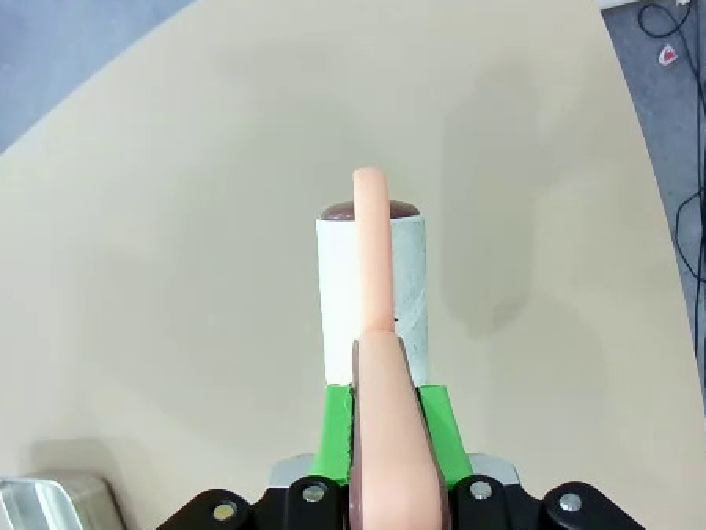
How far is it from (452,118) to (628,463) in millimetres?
228

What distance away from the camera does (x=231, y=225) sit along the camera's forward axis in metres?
0.40

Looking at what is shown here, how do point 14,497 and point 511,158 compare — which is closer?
point 511,158

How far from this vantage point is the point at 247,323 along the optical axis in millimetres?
403

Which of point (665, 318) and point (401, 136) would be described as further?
point (401, 136)

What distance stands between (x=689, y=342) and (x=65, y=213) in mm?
527

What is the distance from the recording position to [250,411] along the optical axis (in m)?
0.41

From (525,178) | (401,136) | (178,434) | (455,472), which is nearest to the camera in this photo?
(455,472)

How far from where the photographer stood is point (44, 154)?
51.7cm

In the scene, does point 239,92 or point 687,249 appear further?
point 687,249

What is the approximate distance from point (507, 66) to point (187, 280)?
0.915 ft

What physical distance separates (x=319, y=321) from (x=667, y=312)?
8.55 inches

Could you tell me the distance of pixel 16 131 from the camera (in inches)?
80.87

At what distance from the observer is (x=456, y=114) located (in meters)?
0.32

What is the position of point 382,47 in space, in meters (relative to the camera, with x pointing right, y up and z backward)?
(0.017, 0.138, -0.342)

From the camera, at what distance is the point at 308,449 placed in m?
0.39

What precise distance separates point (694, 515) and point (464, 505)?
26.4 cm

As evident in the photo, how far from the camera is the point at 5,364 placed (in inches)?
23.09

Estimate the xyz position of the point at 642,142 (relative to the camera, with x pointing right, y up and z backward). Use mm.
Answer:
(155, 67, -275)

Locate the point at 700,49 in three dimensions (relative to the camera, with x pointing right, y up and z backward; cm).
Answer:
(70.1, 44.8, -94.9)

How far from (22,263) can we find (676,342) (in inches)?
23.83

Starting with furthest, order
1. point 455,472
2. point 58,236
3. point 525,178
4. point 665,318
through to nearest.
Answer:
point 58,236, point 525,178, point 665,318, point 455,472

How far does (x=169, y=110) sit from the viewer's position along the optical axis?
1.410ft
